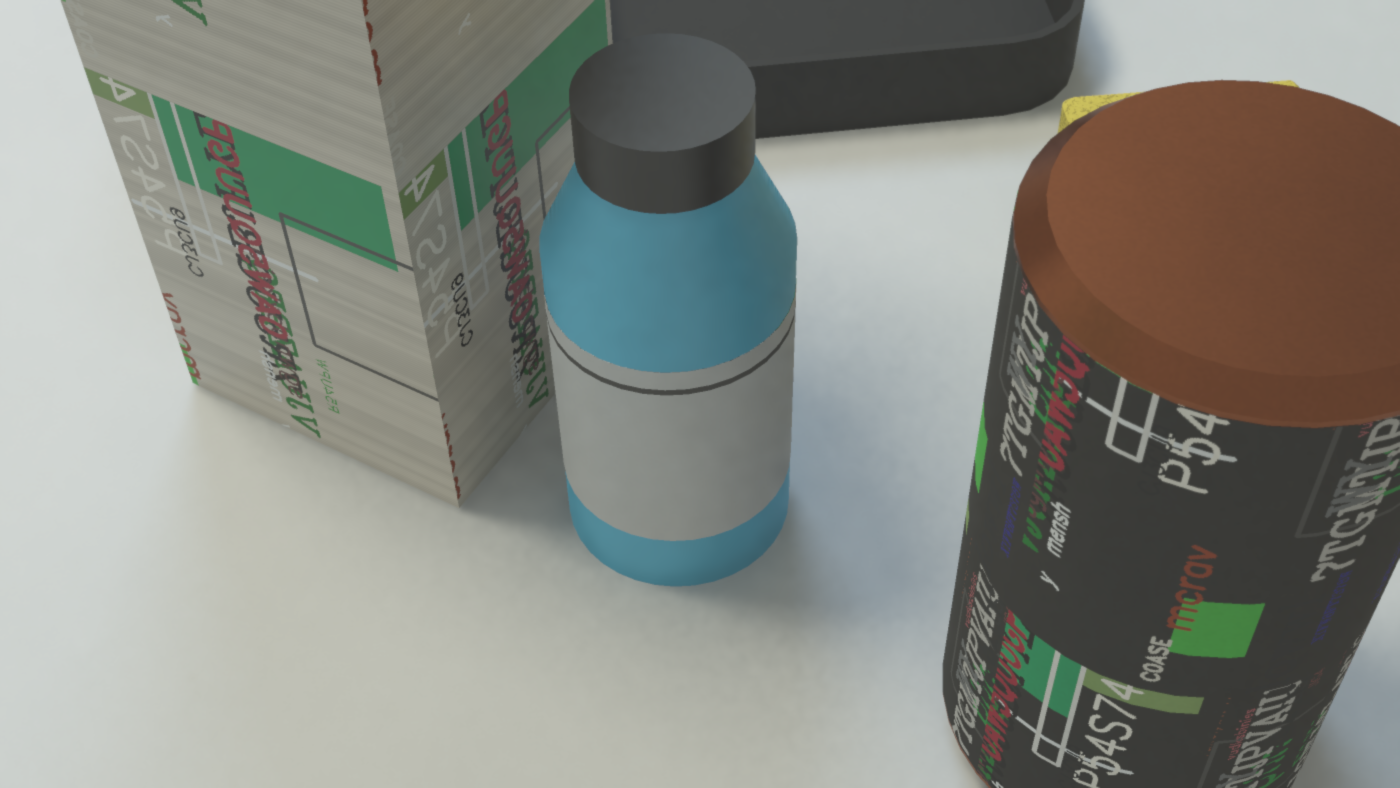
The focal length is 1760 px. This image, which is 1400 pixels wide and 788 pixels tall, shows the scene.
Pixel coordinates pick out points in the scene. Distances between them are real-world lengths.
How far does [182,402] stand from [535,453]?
7.9 centimetres

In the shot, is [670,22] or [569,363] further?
[670,22]

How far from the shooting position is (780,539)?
0.353 meters

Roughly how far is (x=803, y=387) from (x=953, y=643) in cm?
8.8

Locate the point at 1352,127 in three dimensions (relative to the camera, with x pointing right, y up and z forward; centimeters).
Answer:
(9.1, 3.7, 24.7)

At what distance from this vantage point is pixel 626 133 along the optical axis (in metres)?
0.276

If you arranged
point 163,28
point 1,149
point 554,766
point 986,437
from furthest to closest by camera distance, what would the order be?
point 1,149 > point 554,766 > point 163,28 > point 986,437

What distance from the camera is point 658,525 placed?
1.087 ft

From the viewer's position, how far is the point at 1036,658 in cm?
27.5

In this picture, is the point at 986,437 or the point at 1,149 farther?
the point at 1,149

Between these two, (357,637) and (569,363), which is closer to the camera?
(569,363)

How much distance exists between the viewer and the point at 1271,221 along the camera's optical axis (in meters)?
0.235

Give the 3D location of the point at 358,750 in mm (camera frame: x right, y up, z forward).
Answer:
(-63, -65, 323)

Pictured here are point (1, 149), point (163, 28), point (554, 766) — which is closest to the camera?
point (163, 28)

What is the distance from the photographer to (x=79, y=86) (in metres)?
0.454

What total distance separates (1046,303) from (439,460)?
0.510 feet

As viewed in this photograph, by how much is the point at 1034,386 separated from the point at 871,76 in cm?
19.9

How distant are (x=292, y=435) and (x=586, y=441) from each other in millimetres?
83

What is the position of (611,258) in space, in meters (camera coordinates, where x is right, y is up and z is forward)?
(-0.014, 0.022, 0.289)

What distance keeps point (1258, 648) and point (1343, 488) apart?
1.43 inches

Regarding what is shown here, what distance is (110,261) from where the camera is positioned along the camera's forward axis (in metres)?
0.410

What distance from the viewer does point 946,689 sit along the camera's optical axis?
31.9 centimetres

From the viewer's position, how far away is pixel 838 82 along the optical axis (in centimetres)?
42.5
